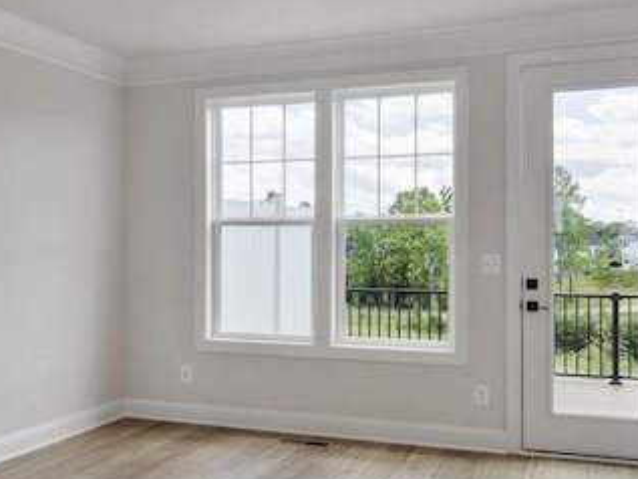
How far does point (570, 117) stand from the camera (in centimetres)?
406

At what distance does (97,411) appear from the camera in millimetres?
4935

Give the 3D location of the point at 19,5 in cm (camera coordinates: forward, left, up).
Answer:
(397, 169, 132)

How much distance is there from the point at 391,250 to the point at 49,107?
2.42 meters

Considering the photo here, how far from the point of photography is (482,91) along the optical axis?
4247 mm

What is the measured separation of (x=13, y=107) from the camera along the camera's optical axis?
4.29 meters

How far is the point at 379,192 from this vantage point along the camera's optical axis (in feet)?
15.1

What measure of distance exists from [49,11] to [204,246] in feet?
5.93

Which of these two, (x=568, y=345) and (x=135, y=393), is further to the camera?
(x=135, y=393)

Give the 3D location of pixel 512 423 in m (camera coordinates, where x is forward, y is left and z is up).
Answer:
(4.13, -1.19, -1.13)

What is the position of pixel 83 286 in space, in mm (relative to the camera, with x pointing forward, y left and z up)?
(4840, 1625, -330)

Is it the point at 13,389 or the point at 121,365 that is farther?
the point at 121,365

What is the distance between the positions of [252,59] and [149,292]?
1.86 meters

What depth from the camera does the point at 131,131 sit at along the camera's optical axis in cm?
520

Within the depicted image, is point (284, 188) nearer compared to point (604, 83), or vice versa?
point (604, 83)

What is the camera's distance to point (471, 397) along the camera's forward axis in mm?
4240

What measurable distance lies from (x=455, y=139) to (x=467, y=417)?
1760mm

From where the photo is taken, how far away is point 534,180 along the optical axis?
4.11m

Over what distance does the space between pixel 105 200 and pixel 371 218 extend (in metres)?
1.95

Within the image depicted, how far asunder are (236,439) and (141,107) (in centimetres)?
251

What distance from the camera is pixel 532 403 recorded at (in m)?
4.10
